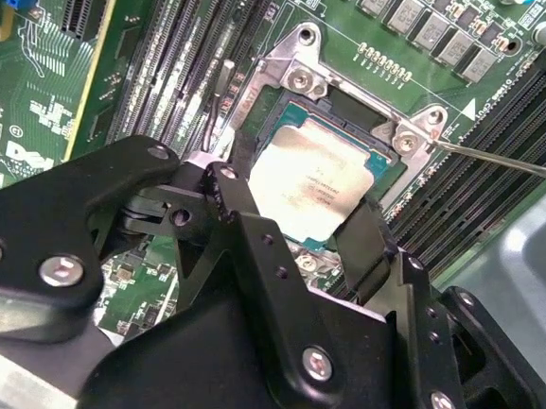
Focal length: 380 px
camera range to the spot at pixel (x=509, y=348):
9.7 cm
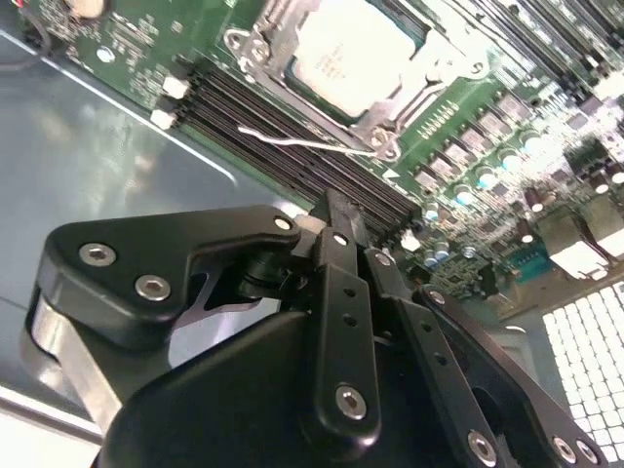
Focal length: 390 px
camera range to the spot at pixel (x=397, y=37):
16.0 cm
